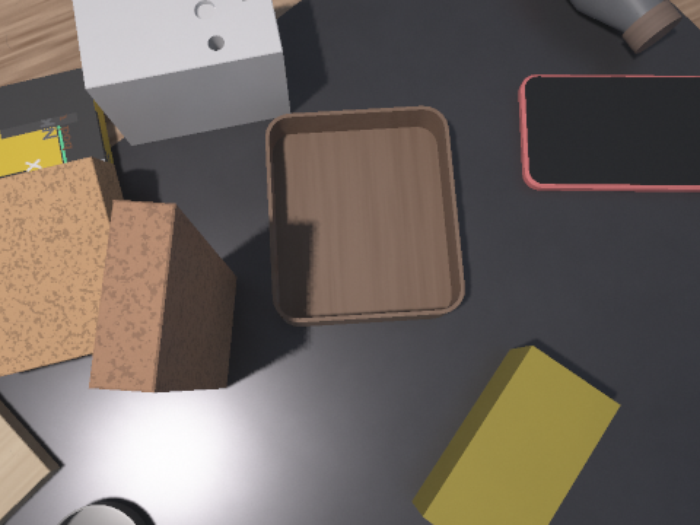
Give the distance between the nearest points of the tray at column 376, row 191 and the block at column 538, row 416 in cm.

4.1

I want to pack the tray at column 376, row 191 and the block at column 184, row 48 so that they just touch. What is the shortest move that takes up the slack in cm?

1.1

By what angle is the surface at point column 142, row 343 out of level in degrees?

0

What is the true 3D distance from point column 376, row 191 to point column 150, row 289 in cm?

19.9

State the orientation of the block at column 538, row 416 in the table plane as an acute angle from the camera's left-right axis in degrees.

55

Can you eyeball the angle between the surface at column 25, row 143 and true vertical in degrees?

90

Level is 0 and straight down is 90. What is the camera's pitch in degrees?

79

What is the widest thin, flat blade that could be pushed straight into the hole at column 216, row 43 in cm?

0.8

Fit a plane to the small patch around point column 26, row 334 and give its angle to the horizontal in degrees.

15

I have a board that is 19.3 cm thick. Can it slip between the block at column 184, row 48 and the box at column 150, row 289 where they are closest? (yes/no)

No

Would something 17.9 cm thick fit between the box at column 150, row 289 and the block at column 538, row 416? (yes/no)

No

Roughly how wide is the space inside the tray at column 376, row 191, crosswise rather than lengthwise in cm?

10.1

